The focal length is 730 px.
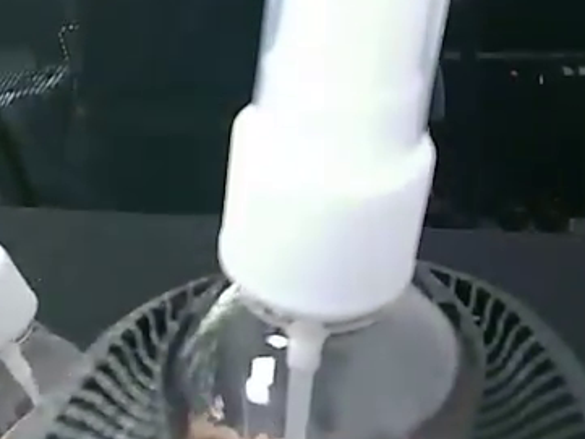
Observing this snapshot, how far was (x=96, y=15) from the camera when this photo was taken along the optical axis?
61.8cm

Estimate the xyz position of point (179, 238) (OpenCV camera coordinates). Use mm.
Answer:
(-60, 10, 402)

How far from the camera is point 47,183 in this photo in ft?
2.445

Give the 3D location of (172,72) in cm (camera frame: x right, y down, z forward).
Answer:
(-10.6, -13.1, 65.6)

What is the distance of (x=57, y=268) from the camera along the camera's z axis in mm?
397

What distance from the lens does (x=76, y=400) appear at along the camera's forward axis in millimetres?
97

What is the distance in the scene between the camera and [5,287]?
18.1 centimetres

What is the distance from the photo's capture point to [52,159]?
0.738 m

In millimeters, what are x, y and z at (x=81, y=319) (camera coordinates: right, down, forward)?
(-96, 45, 356)

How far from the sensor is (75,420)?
0.313ft

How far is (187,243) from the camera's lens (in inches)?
15.68

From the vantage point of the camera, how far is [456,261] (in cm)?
35.4
